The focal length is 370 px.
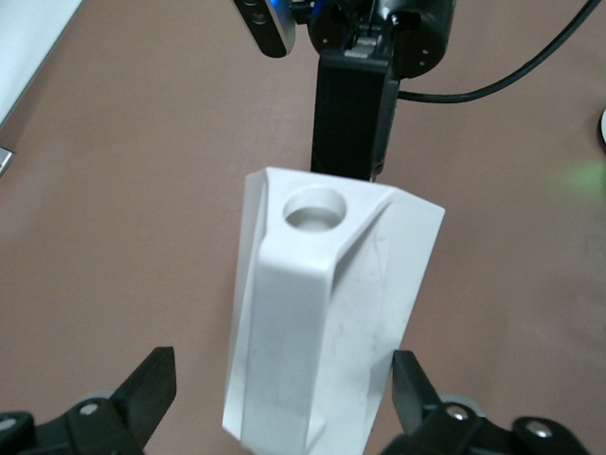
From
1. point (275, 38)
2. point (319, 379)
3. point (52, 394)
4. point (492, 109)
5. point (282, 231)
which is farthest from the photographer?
point (492, 109)

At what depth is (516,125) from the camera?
0.672m

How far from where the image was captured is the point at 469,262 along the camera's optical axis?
2.002ft

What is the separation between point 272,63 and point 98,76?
0.280 meters

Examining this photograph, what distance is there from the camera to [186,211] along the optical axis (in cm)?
55.9

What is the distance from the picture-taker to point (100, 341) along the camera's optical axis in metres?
0.511

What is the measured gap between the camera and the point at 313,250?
0.114m

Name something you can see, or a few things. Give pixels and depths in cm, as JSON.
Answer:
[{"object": "cup", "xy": [321, 332], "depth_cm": 11.7}]

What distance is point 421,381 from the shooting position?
0.123m

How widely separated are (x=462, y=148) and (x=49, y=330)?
70.8 centimetres

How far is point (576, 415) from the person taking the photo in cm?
59.0

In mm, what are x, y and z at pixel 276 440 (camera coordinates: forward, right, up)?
(134, -11, -77)

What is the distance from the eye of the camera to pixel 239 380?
5.55 inches

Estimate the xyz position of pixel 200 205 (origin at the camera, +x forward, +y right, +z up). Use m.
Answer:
(0.564, -0.163, 0.041)

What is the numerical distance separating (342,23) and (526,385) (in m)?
0.620

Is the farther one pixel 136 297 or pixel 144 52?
pixel 144 52

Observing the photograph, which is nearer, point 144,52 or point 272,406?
point 272,406

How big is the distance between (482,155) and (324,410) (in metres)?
0.624
